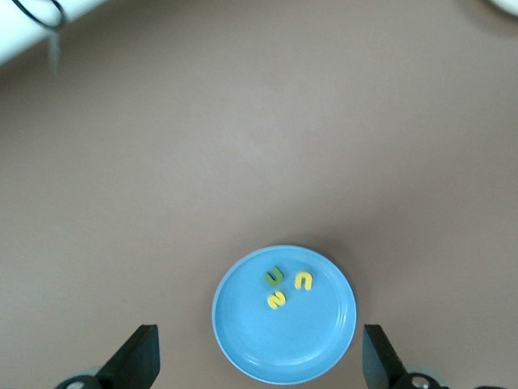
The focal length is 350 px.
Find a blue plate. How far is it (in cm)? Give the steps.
Pixel: (290, 343)
Endpoints: (213, 314), (355, 314)
Size in the image = 355 - 213 = 142 px
True size: about 19.7 cm
Depth = focal length * true size / size in the image = 350 * 19.7 / 142 = 48.6 cm
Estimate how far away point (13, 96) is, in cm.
47.2
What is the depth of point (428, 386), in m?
0.10
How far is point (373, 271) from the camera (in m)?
0.49
